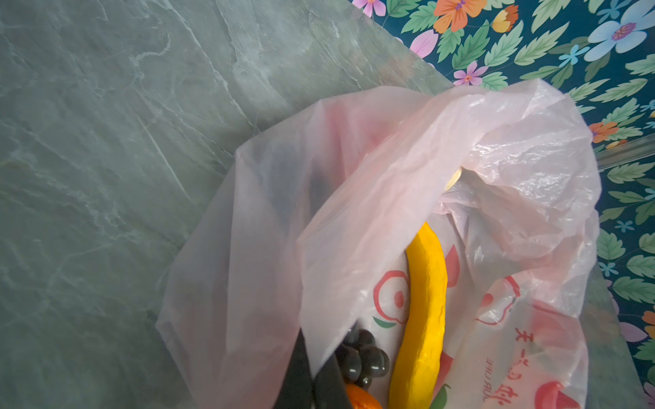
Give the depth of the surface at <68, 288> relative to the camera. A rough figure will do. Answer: Maybe 12 cm.
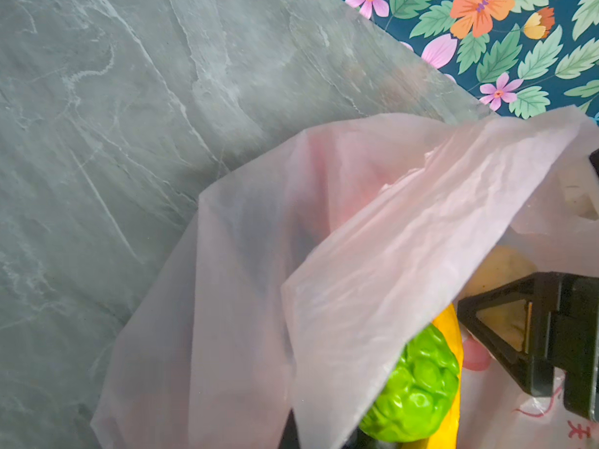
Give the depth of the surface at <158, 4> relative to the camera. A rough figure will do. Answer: Maybe 25 cm.
